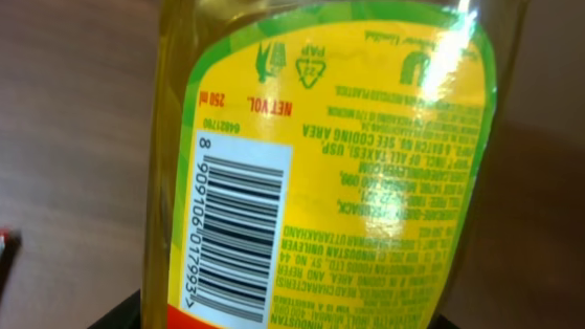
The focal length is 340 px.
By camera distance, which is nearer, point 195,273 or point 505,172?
point 195,273

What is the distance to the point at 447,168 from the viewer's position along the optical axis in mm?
58

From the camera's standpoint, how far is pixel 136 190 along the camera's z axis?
0.28 meters

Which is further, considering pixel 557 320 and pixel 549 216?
pixel 549 216

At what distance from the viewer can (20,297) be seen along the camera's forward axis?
0.22 metres

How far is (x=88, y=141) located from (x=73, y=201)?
53mm

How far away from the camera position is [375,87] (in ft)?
0.18

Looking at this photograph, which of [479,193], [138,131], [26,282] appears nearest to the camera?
[26,282]

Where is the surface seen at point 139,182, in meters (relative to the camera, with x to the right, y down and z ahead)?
(-0.128, 0.015, 0.278)

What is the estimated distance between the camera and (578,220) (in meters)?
0.41

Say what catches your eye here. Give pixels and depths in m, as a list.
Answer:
- bottle [333,143]: 0.054 m
- barcode [244,232]: 0.056 m

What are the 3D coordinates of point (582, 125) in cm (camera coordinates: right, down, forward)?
(34.5, -4.7, 41.8)

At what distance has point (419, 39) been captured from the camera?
54 millimetres

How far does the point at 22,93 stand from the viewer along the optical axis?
277 millimetres

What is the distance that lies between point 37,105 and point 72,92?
2.9 cm

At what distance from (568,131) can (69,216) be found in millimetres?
548

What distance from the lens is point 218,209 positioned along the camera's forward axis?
0.06 meters

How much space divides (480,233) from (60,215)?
395 millimetres
